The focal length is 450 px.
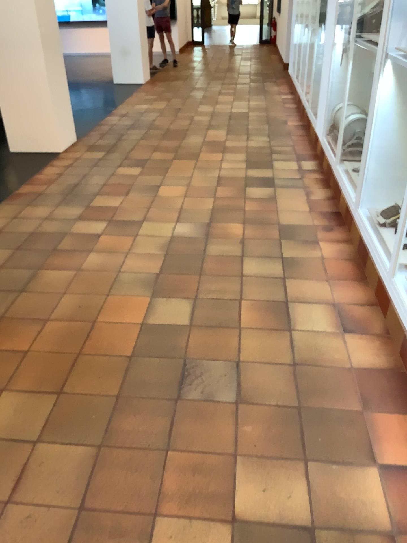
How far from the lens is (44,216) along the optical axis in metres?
3.56

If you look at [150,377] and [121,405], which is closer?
[121,405]

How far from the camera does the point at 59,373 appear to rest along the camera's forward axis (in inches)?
80.6

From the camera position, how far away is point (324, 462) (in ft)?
5.38

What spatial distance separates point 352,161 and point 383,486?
2.77 metres

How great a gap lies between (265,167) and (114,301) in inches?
98.3

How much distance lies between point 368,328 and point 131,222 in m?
1.88

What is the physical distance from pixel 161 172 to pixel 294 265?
2.03 meters

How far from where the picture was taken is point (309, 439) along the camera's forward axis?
5.65 feet

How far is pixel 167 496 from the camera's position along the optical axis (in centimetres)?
154

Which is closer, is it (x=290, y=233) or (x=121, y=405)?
(x=121, y=405)

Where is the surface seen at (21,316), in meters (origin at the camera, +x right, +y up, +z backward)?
(-0.96, -0.27, -2.41)

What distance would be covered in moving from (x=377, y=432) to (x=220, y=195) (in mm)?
2508

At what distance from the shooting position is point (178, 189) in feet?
13.1

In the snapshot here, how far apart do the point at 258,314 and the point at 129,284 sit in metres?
0.79

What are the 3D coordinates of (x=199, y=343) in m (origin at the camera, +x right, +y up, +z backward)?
(-0.02, -0.38, -2.21)

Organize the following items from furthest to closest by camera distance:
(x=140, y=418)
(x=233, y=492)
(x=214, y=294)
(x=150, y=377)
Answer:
(x=214, y=294) > (x=150, y=377) > (x=140, y=418) > (x=233, y=492)

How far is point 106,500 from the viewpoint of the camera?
1.53 m

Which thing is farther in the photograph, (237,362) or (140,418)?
(237,362)

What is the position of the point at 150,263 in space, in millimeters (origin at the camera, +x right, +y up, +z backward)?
(-331, 16, -2885)

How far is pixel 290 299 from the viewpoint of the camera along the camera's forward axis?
252 cm

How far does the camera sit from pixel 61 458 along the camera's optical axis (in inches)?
65.6

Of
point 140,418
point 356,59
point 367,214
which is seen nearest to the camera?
point 140,418
